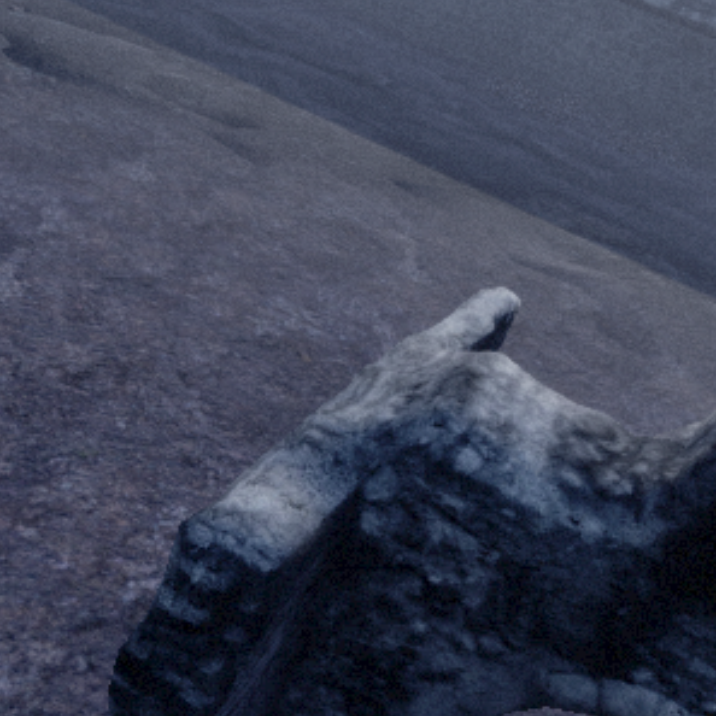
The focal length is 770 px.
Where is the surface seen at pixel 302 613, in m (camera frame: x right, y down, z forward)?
(-0.21, 0.98, 2.80)

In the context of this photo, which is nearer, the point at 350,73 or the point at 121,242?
the point at 121,242

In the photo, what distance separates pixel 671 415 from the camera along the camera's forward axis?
27.1 feet

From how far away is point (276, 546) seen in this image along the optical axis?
7.35ft

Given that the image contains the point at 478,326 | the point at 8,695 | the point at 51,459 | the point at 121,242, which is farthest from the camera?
the point at 121,242

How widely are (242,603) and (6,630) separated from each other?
199cm

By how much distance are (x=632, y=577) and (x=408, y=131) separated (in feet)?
44.6

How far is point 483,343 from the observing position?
411 cm

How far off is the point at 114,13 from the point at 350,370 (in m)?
11.6

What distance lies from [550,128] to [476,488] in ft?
62.8

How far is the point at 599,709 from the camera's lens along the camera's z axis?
2.64 m

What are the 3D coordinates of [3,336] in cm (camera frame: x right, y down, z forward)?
(-258, -12, 560)

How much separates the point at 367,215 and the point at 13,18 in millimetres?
6879

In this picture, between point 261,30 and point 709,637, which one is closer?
point 709,637

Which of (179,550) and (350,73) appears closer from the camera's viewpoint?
(179,550)

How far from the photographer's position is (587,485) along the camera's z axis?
258cm

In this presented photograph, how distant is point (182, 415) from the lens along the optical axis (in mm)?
5481

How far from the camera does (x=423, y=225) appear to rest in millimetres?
10906

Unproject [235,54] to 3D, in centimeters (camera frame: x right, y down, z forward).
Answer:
(-239, -554, 1588)

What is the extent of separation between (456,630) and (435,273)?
23.1ft

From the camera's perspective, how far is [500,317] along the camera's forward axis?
4.46 m

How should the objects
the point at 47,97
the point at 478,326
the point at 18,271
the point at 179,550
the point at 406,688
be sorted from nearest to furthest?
the point at 179,550 → the point at 406,688 → the point at 478,326 → the point at 18,271 → the point at 47,97

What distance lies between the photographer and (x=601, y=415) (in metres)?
2.99
